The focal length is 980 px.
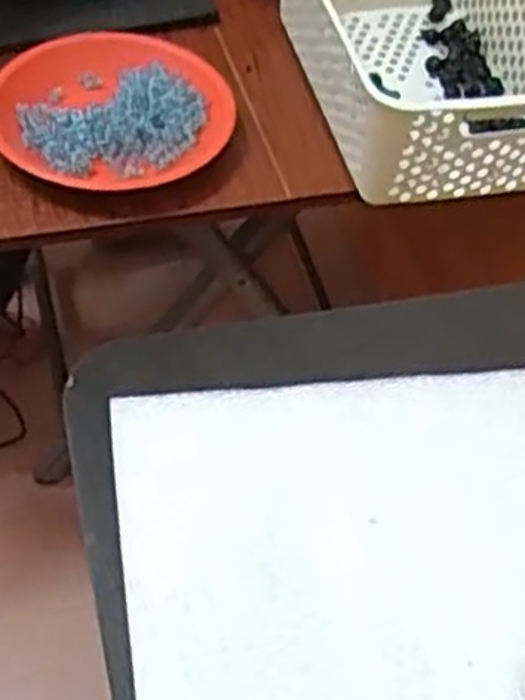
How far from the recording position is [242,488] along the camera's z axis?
0.355 metres

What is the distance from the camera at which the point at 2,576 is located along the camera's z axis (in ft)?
3.700

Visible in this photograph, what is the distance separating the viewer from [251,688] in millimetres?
309

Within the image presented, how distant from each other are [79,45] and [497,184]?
0.375 metres

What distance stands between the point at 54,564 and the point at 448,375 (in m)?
0.843

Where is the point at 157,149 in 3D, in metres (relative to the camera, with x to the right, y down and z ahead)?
(-0.085, -0.163, 0.790)

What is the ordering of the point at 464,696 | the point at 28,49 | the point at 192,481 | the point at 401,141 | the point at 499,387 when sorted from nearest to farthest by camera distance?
the point at 464,696
the point at 192,481
the point at 499,387
the point at 401,141
the point at 28,49

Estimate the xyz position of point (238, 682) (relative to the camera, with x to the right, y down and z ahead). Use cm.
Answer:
(-0.8, 10.5, 31.0)

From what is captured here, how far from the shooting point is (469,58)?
35.96 inches

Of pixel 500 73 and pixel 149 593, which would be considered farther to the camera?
pixel 500 73

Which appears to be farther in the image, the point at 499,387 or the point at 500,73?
the point at 500,73

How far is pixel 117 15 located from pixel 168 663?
2.457 ft

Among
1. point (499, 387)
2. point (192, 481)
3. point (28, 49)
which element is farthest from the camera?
point (28, 49)

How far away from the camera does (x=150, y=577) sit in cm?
33.2

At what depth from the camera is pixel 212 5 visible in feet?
3.101

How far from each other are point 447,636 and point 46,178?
529mm

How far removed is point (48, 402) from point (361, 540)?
929mm

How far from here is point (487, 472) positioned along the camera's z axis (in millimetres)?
368

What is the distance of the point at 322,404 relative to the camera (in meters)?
0.383

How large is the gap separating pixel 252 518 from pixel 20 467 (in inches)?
36.23

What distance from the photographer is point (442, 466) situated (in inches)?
14.48

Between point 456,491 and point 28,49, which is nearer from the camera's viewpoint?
point 456,491

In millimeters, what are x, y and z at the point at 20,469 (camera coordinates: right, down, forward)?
(-304, 150, 1213)
